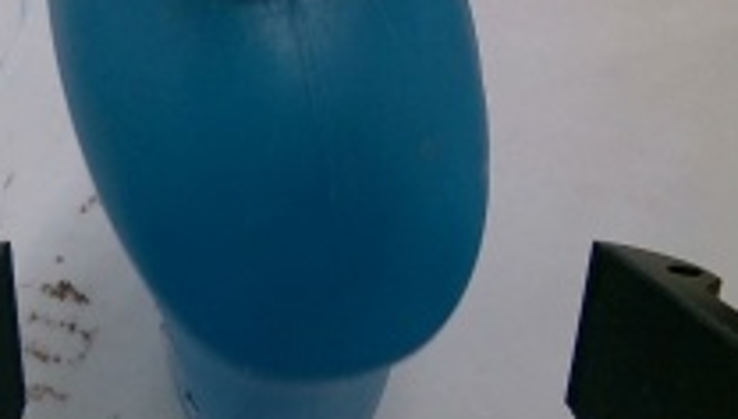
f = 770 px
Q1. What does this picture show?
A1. A smooth, rounded blue object is seen up close against a whitish surface with some brown marks, with dark gripper fingers at the left and right edges.

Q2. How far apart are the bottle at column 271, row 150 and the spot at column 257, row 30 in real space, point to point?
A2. Around 1.3 cm

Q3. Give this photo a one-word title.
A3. Blue

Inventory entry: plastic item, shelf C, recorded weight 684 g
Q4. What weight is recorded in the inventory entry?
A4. 684 g

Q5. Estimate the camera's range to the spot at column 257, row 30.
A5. Around 8.5 cm

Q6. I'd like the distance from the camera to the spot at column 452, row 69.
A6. Around 9.4 cm

